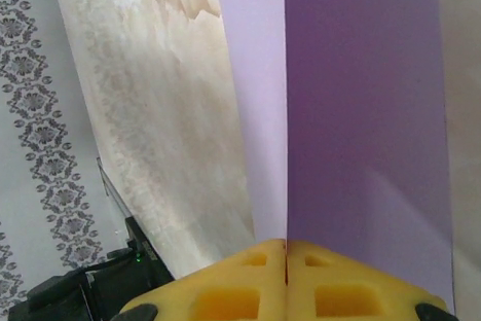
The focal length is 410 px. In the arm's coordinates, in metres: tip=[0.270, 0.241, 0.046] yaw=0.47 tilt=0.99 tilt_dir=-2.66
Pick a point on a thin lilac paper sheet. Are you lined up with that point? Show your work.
Thin lilac paper sheet: at (330, 13)
Going straight down, the gripper lands at: (333, 235)
Error right in the image: about -0.011 m
Error up in the image: about 0.053 m
Image right, in the arm's axes = (cos(yaw), sin(yaw)) = (cos(0.47), sin(0.47)) = (0.892, 0.453)
Image up, in the arm's axes = (-sin(yaw), cos(yaw)) = (-0.453, 0.892)
Move = error right * image right + error up * image up = -0.011 * (0.892, 0.453) + 0.053 * (-0.453, 0.892) = (-0.034, 0.042) m
Goal = tip + move = (0.270, 0.241) + (-0.034, 0.042) = (0.236, 0.283) m
Distance to move = sqrt((-0.034)^2 + 0.042^2) = 0.054 m
Lined up (within 0.02 m)? 0.054 >= 0.02, so no
